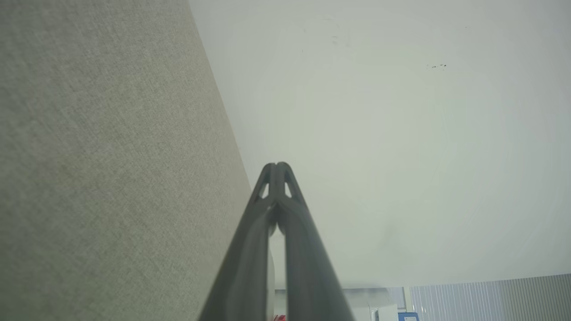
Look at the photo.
Q1. Depth to the point at (69, 245), please.
(A) 24 centimetres (B) 13 centimetres (C) 46 centimetres (D) 86 centimetres
A1. B

Q2. Estimate the distance that separates the point at (206, 101) and the point at (472, 56).
(A) 132 centimetres (B) 65 centimetres
A2. B

Q3. camera to the point at (206, 101) distance pls
(A) 34 centimetres (B) 18 centimetres (C) 5 centimetres (D) 10 centimetres
A3. A

Q4. Who's farther from the camera here, the point at (492, 122) or the point at (472, 56)?
(A) the point at (472, 56) (B) the point at (492, 122)
A4. B

